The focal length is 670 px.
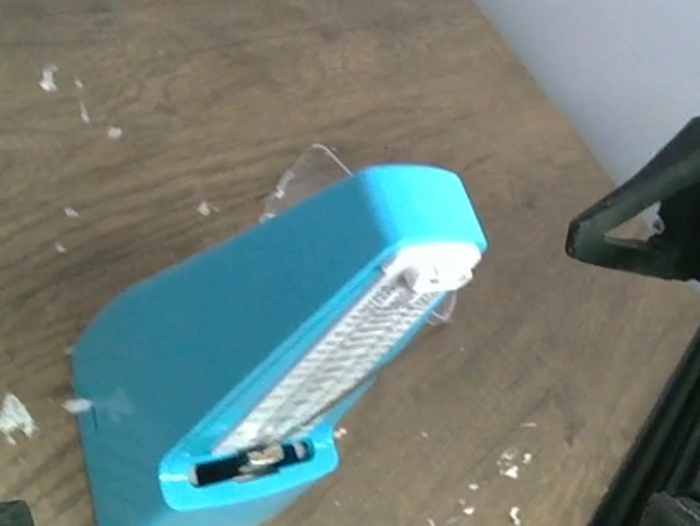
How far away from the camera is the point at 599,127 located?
746mm

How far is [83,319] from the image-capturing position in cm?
32.2

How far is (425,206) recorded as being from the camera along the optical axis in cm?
18.2

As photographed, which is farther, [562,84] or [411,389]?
[562,84]

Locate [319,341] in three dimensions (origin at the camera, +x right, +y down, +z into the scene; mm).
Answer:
(-9, 23, 198)

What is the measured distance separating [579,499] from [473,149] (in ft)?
0.969

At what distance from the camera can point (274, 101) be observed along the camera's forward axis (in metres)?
0.476

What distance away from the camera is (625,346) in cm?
57.2

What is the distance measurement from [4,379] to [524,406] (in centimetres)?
33.0

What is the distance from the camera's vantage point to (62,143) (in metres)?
0.364

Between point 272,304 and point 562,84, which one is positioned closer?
point 272,304

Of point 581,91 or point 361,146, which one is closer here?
point 361,146

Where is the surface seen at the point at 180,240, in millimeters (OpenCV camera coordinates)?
(-95, -12, 376)

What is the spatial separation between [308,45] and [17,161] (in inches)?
10.22

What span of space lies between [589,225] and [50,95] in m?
0.297

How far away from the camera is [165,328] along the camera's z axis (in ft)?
0.777

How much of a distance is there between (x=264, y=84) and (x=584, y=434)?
0.342 meters

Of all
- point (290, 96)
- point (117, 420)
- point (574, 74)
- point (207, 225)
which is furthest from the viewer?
point (574, 74)

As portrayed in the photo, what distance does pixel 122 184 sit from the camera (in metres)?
0.373

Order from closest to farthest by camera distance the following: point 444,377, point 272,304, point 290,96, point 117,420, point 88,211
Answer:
point 272,304 → point 117,420 → point 88,211 → point 444,377 → point 290,96

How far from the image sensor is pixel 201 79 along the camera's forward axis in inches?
17.57

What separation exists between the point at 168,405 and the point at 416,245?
0.117 meters

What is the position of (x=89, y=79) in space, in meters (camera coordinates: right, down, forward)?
(-0.154, -0.108, 0.396)
